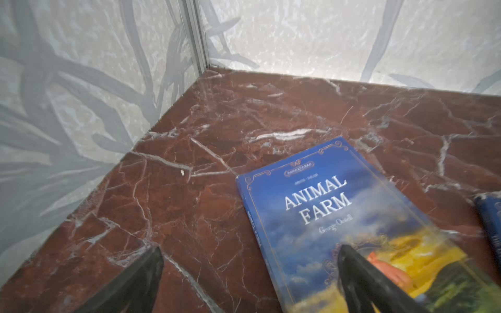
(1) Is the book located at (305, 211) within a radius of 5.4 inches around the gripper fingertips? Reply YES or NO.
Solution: YES.
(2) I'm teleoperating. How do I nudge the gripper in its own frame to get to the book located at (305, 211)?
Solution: 2.3 inches right, then 1.6 inches down, then 2.9 inches forward.
